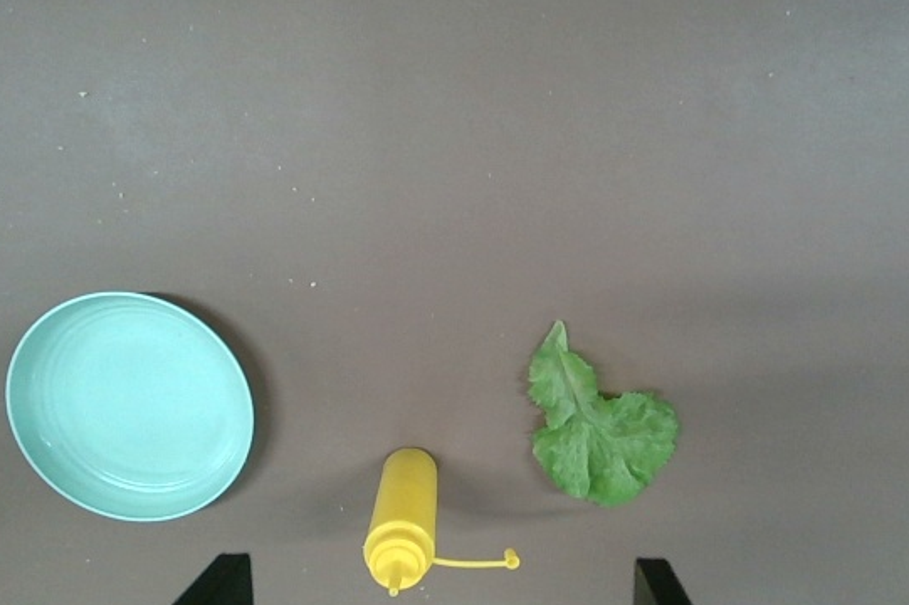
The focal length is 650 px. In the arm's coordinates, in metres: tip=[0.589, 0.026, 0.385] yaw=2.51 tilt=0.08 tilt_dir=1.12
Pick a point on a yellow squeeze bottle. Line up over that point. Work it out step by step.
Yellow squeeze bottle: at (400, 541)
Spot straight below the gripper: (468, 315)
Offset right in the image ≈ -0.046 m
Offset up in the image ≈ -0.128 m
Image right, in the arm's axes = (cos(yaw), sin(yaw)) = (cos(2.51), sin(2.51)) = (-0.807, 0.590)
Image up, in the arm's axes = (-sin(yaw), cos(yaw)) = (-0.590, -0.807)
Move = offset right × image right + offset up × image up = -0.046 × (-0.807, 0.590) + (-0.128) × (-0.590, -0.807) = (0.113, 0.076) m
Target = tip + move = (0.589, 0.026) + (0.113, 0.076) = (0.702, 0.102) m
Distance to move = √(0.113² + 0.076²) = 0.136 m
Lined up to begin with (within 0.02 m)? 0.136 ≥ 0.02, so no
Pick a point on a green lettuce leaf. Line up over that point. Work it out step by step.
Green lettuce leaf: at (602, 449)
Spot straight below the gripper: (468, 315)
Offset right in the image ≈ 0.113 m
Offset up in the image ≈ -0.118 m
Image right, in the arm's axes = (cos(yaw), sin(yaw)) = (cos(2.51), sin(2.51)) = (-0.807, 0.590)
Image up, in the arm's axes = (-sin(yaw), cos(yaw)) = (-0.590, -0.807)
Move = offset right × image right + offset up × image up = 0.113 × (-0.807, 0.590) + (-0.118) × (-0.590, -0.807) = (-0.022, 0.162) m
Target = tip + move = (0.589, 0.026) + (-0.022, 0.162) = (0.567, 0.188) m
Distance to move = √((-0.022)² + 0.162²) = 0.163 m
Lined up to begin with (within 0.02 m)? 0.163 ≥ 0.02, so no
